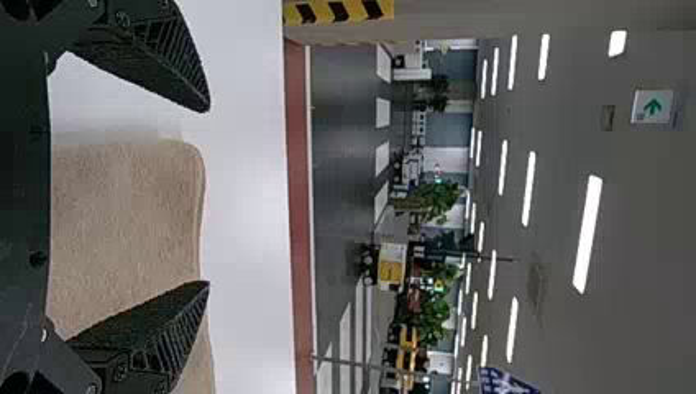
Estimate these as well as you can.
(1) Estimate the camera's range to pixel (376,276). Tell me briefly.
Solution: The distance from the camera to pixel (376,276) is 5.97 m.
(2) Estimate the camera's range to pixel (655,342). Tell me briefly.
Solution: The distance from the camera to pixel (655,342) is 2.58 m.
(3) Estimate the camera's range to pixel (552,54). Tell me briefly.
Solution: The distance from the camera to pixel (552,54) is 5.22 m.
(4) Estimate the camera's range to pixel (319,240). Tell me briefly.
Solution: The distance from the camera to pixel (319,240) is 3.59 m.
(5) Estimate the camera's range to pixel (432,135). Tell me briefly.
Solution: The distance from the camera to pixel (432,135) is 11.62 m.
